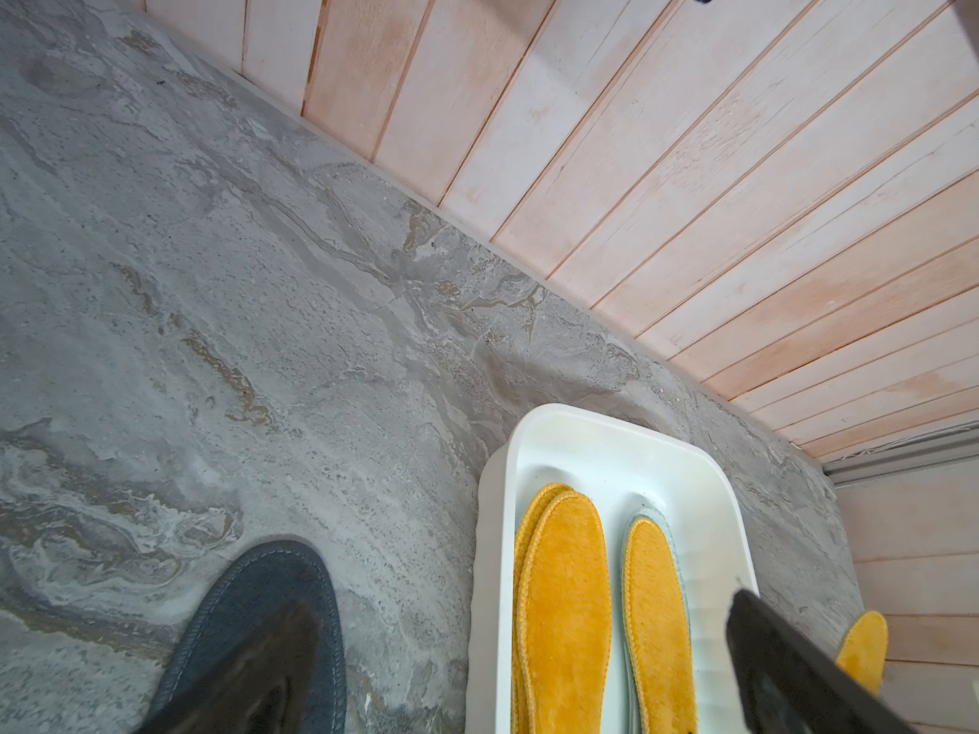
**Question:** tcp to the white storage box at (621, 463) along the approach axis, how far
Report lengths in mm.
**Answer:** ~229 mm

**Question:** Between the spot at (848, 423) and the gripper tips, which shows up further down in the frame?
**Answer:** The gripper tips

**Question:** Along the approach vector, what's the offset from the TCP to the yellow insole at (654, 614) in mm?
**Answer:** ~154 mm

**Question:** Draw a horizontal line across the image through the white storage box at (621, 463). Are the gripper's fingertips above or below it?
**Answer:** Below

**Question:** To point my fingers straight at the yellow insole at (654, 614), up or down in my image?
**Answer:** Down

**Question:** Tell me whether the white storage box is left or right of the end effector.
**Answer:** Right

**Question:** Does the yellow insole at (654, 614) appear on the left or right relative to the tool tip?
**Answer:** Right

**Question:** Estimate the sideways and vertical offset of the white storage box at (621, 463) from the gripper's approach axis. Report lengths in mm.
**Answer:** 86 mm right, then 137 mm down

